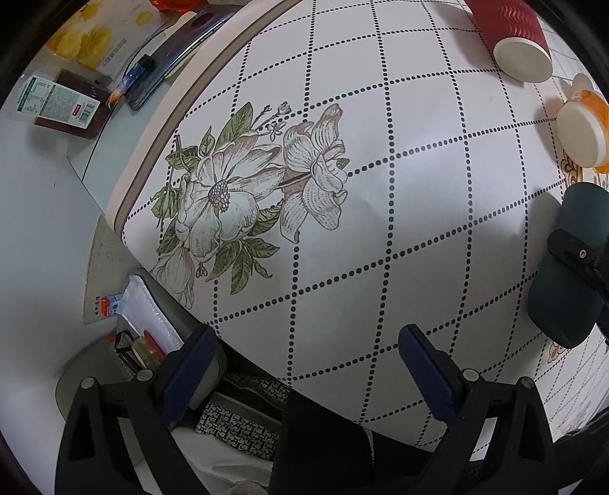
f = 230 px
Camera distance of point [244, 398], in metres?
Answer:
0.581 metres.
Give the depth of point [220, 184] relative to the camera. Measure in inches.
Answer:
6.0 inches.
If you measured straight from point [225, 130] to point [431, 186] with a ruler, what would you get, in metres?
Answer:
0.151 metres.
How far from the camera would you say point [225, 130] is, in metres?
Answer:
0.150 metres.
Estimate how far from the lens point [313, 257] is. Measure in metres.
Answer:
0.145 metres.
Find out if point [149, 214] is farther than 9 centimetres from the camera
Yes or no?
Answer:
Yes.
